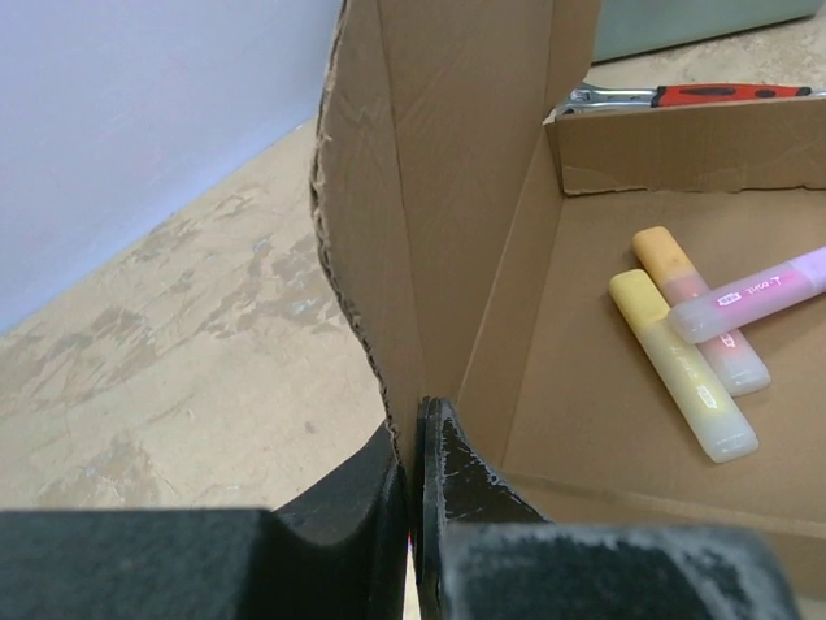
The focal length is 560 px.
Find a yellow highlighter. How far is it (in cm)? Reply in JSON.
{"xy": [712, 415], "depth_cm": 25.5}
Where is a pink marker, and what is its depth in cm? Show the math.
Location: (812, 273)
Opposite edges: (765, 270), (781, 309)
Apparent size = √((781 − 765)² + (309 − 270)²) = 42 px
True size ≈ 2.1 cm
Depth = focal length × true size / apparent size = 560 × 2.1 / 42 = 28.0 cm
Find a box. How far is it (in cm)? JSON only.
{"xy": [513, 321], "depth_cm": 29.5}
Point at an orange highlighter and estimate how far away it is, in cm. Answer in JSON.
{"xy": [735, 363], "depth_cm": 26.7}
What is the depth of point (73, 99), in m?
0.492
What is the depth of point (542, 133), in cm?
35.5
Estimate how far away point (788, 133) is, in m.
0.326
